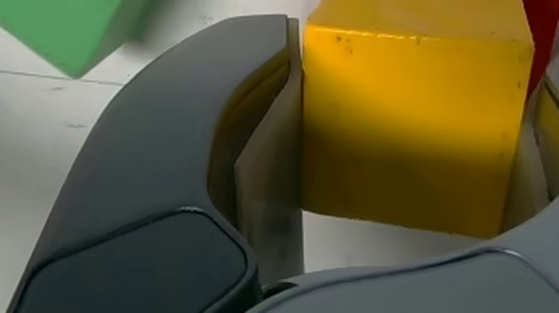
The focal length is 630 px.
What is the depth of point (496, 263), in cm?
6.4
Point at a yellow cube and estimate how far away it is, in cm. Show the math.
Position in the image: (416, 65)
Edge pixels: (304, 85), (521, 116)
Size in the image = sqrt((521 - 304)^2 + (116 - 85)^2) = 219 px
Physical size: about 3.5 cm
Distance from the camera = focal length * physical size / size in the image = 630 * 3.5 / 219 = 10.1 cm
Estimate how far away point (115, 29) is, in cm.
19.1
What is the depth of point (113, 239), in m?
0.073
